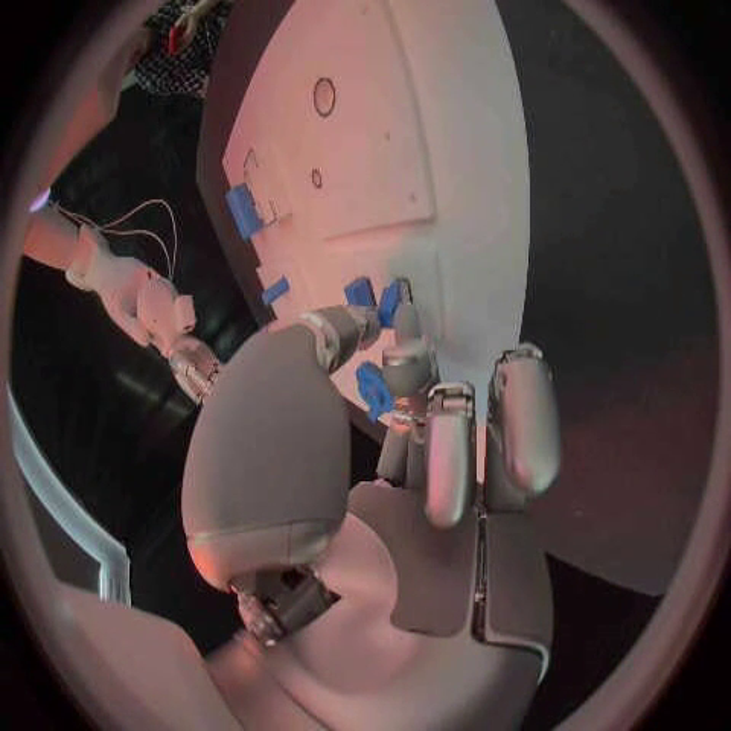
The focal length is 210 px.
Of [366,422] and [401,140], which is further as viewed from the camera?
[366,422]

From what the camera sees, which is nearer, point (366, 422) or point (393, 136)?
point (393, 136)

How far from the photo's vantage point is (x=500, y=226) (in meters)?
0.082

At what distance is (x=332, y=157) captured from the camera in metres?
0.116

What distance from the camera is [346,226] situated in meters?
0.143

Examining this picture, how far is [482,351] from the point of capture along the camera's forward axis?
12.7cm

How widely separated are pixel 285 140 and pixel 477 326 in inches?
7.75

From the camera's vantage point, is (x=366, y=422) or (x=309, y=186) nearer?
(x=309, y=186)

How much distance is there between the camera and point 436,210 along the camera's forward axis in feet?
0.329

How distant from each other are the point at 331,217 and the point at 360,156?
5.2 centimetres

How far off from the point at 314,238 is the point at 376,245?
0.079 meters

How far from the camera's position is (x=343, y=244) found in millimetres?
162

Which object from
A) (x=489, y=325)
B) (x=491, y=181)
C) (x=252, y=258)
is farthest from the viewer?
(x=252, y=258)

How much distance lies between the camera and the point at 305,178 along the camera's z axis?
14.3 cm

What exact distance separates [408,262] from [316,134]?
0.103 m

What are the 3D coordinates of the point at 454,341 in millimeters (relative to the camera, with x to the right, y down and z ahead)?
(60, -13, 139)

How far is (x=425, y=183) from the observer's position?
9.1 cm

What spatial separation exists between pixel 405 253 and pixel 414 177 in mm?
41

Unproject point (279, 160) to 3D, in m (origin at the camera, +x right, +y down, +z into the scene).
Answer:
(-0.085, -0.156, 0.151)

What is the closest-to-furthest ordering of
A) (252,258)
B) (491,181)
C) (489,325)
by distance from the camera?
(491,181) < (489,325) < (252,258)

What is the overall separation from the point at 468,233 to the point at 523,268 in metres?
0.033

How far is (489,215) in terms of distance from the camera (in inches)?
3.27

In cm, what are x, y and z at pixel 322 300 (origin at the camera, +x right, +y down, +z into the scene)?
(-5.4, -5.9, 23.1)
